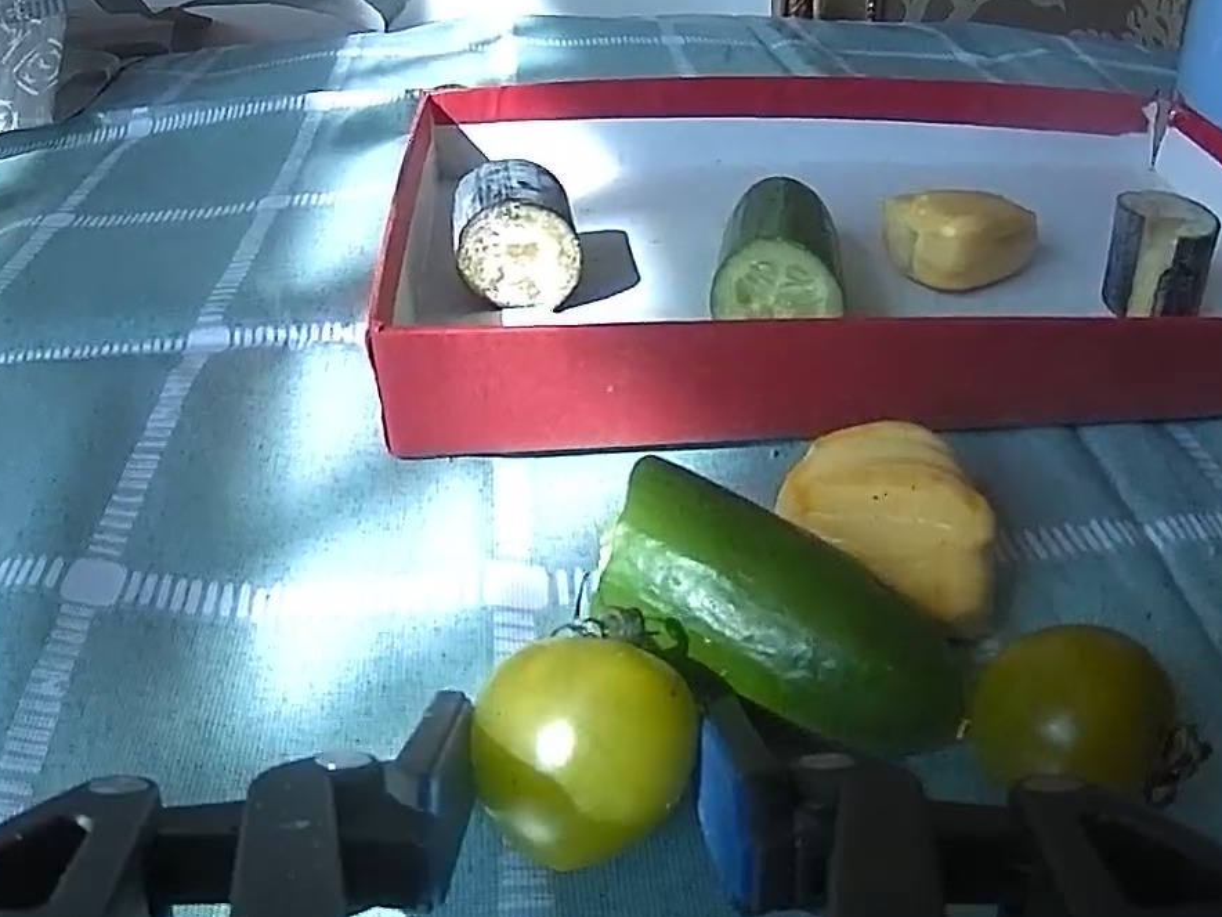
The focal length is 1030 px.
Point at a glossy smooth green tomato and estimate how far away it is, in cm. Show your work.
Pixel: (585, 753)
Edges: (515, 651), (647, 834)
Size in the image = √((647 − 515)² + (834 − 651)²) = 226 px
Actual size ≈ 3.2 cm
Depth = focal length × actual size ÷ size in the image = 1030 × 3.2 ÷ 226 = 14.6 cm
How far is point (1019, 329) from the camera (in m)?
0.223
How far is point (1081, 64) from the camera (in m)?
0.544
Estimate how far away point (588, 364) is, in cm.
22.2
